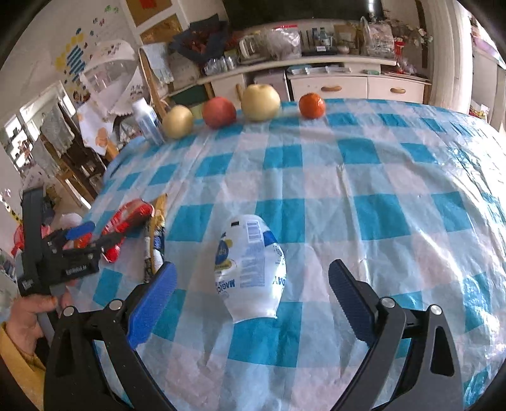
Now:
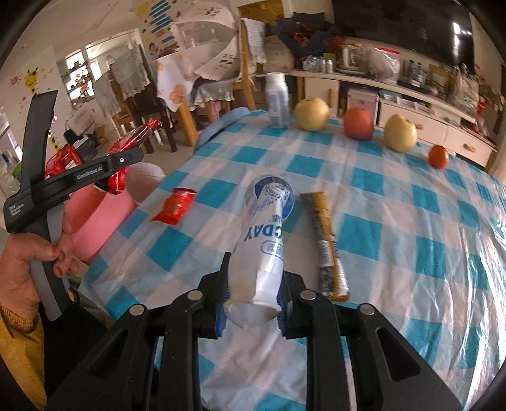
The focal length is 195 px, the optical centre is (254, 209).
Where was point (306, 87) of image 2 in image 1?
[214, 91]
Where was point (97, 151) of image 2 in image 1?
[55, 211]
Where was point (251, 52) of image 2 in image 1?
[156, 75]
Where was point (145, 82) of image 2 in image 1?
[71, 136]
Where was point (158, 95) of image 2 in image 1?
[85, 144]
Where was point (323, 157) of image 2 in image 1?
[180, 159]
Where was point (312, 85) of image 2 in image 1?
[219, 87]
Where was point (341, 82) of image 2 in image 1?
[246, 74]
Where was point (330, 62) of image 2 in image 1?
[229, 59]
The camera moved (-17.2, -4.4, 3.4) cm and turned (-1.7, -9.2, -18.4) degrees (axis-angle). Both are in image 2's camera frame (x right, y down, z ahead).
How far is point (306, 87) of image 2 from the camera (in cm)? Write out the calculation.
Match in image 1: (214, 91)
Lens distortion: too large to triangulate
Depth by eye ≈ 115.3 cm
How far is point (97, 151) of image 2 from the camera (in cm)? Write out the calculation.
Match in image 1: (55, 211)
Lens distortion: too large to triangulate
Depth by eye ≈ 230.8 cm
